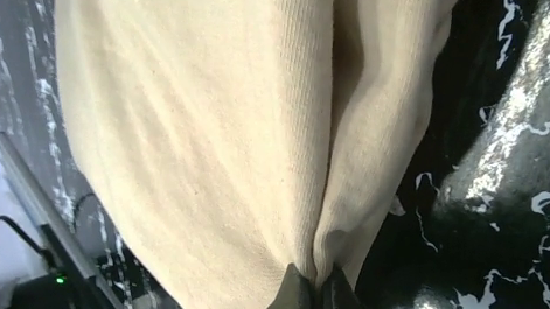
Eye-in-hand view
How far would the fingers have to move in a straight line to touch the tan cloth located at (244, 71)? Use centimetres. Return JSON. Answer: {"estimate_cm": 6.7}
